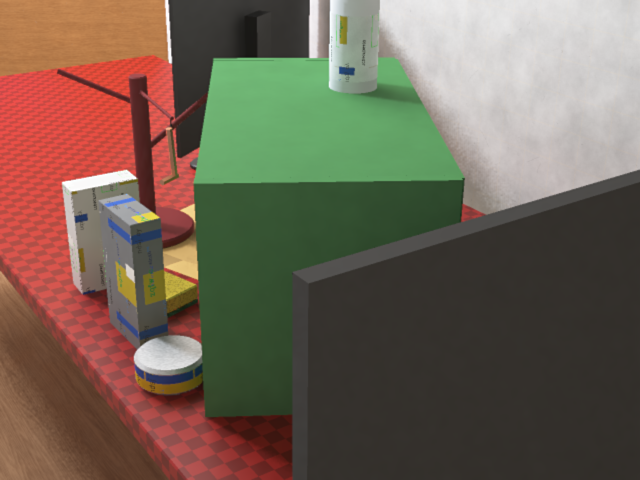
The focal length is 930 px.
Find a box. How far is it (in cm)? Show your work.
Pixel: (134, 269)
Edges: (127, 194), (142, 344)
Span in pixels = sqrt((142 - 127)^2 + (344 - 194)^2) = 151 px
Physical span ≈ 18.8 cm
Depth = focal length * physical span / span in pixels = 930 * 18.8 / 151 = 115.8 cm
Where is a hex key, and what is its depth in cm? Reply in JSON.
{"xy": [171, 158], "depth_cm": 127.1}
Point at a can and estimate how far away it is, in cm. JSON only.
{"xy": [169, 365], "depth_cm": 107.4}
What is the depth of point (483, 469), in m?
0.821
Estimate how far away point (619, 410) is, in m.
0.920
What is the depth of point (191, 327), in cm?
122.1
